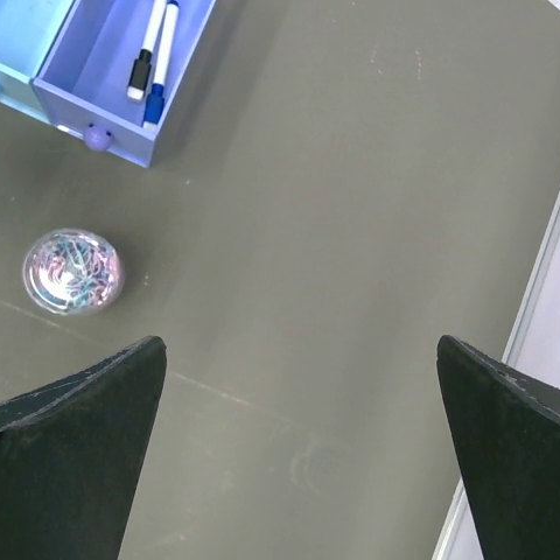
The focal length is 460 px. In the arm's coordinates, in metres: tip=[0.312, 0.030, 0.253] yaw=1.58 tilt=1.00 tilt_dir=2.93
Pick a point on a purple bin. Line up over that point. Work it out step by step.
Purple bin: pixel (113, 89)
Going straight down, the gripper lands at: (207, 332)
Offset right in the picture ≈ -0.079 m
Offset up in the picture ≈ 0.188 m
Picture right, in the arm's axes = (cos(yaw), sin(yaw)) = (cos(1.58), sin(1.58)) = (-0.009, 1.000)
Picture up, in the arm's axes = (-sin(yaw), cos(yaw)) = (-1.000, -0.009)
Move = offset right × picture right + offset up × picture up = -0.079 × (-0.009, 1.000) + 0.188 × (-1.000, -0.009) = (-0.187, -0.081) m
Goal = tip + move = (0.312, 0.030) + (-0.187, -0.081) = (0.125, -0.051) m
Distance to move = √((-0.187)² + (-0.081)²) = 0.204 m
Lined up before the move (within 0.02 m)? 0.204 ≥ 0.02, so no
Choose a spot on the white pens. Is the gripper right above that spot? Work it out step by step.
White pens: pixel (165, 50)
Going straight down, the gripper lands at: (207, 332)
Offset right in the picture ≈ -0.043 m
Offset up in the picture ≈ 0.219 m
Picture right, in the arm's axes = (cos(yaw), sin(yaw)) = (cos(1.58), sin(1.58)) = (-0.009, 1.000)
Picture up, in the arm's axes = (-sin(yaw), cos(yaw)) = (-1.000, -0.009)
Move = offset right × picture right + offset up × picture up = -0.043 × (-0.009, 1.000) + 0.219 × (-1.000, -0.009) = (-0.219, -0.045) m
Goal = tip + move = (0.312, 0.030) + (-0.219, -0.045) = (0.093, -0.015) m
Distance to move = √((-0.219)² + (-0.045)²) = 0.224 m
Lined up (within 0.02 m)? 0.224 ≥ 0.02, so no
